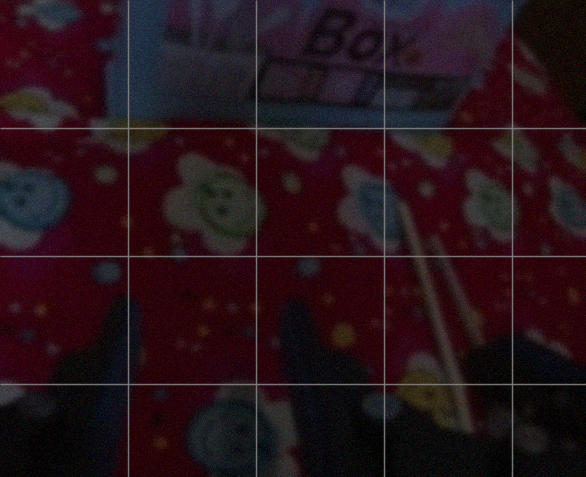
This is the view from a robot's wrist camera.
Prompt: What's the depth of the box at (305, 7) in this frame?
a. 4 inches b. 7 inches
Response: b

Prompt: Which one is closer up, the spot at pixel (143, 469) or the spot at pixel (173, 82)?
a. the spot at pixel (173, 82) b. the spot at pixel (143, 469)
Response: b

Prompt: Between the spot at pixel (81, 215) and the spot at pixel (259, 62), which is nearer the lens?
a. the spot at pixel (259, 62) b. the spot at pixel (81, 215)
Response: b

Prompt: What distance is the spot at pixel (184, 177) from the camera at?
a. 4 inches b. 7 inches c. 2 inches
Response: b

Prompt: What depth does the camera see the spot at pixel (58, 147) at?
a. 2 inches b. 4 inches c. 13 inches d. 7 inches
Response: d

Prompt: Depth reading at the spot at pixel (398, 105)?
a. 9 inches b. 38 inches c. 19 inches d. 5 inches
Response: a

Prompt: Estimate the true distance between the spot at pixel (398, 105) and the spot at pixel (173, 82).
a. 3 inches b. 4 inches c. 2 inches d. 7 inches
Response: b

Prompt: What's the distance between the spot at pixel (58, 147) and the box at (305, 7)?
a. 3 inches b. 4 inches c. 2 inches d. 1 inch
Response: b

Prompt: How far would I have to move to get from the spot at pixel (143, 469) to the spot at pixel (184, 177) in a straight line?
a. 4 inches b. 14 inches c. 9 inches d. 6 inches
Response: a

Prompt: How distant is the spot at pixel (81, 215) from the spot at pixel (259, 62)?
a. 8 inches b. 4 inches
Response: b

